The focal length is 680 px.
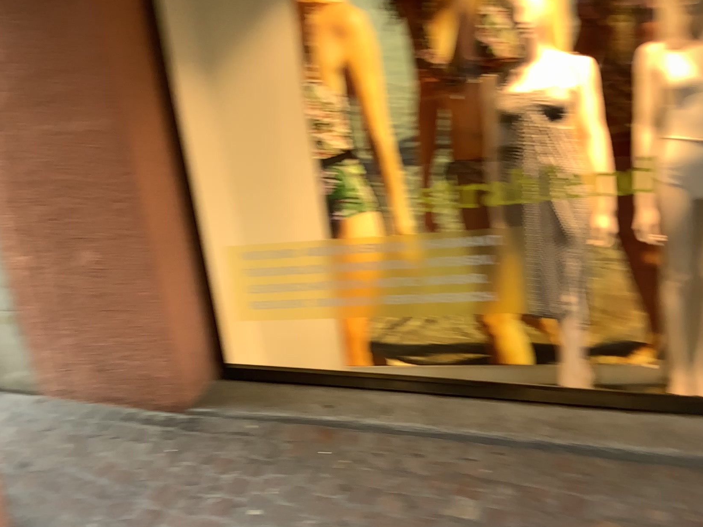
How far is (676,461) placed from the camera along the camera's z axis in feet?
7.43

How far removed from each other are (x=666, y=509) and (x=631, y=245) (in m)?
1.14

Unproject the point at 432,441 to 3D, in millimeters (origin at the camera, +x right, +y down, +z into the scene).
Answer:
(287, 637, 2439)

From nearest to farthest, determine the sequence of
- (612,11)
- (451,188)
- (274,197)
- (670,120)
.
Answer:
(670,120) < (612,11) < (451,188) < (274,197)

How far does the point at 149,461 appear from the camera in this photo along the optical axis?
2407 mm

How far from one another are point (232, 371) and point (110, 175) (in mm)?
1033

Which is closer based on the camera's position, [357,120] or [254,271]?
[254,271]

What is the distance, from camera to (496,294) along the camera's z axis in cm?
279

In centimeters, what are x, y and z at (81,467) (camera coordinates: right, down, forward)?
(-96, 72, 238)

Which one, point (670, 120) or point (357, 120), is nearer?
point (670, 120)

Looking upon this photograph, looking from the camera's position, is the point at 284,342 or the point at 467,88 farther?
the point at 284,342

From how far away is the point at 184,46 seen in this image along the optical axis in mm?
3171

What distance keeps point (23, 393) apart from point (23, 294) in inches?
19.2

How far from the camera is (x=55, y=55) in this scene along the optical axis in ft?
7.55

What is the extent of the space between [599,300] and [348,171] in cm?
129

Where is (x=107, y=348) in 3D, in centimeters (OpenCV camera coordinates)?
(-96, 34, 265)

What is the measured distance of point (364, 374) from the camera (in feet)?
9.23

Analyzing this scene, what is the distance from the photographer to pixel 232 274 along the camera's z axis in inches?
109

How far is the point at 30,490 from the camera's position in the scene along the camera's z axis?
227 centimetres

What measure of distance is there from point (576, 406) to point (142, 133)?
6.22ft

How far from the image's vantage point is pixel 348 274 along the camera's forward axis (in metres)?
2.61

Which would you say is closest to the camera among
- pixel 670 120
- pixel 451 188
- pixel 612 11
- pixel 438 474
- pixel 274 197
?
pixel 438 474

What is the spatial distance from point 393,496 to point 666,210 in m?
1.55
